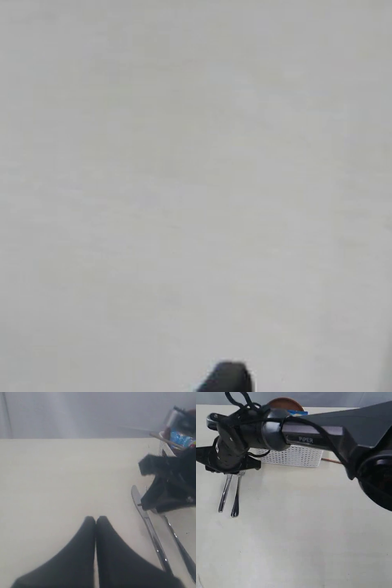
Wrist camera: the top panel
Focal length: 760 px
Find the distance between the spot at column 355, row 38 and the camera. About 18.3 centimeters.
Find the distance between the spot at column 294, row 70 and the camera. About 19.2 centimeters.
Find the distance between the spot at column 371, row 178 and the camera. About 17.9 centimeters.
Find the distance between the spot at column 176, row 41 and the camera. About 21.4 centimeters.
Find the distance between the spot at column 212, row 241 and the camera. About 20.3 centimeters.
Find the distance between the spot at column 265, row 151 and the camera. About 19.6 centimeters.
